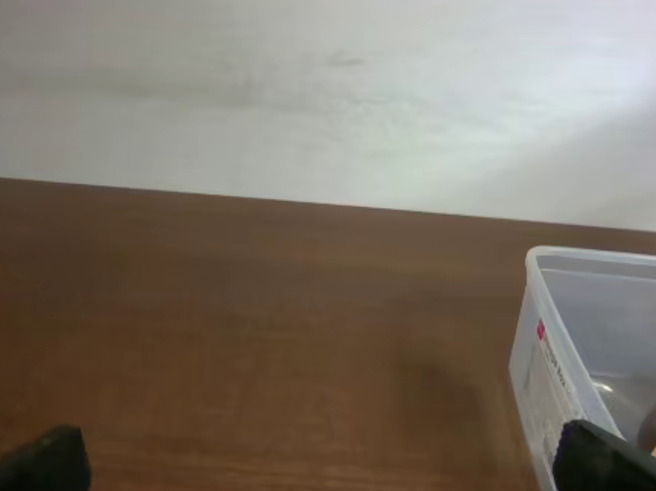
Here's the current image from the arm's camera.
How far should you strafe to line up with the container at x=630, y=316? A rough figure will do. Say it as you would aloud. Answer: twenty-one centimetres right
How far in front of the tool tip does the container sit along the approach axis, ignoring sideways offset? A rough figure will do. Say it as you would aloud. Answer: twenty-three centimetres
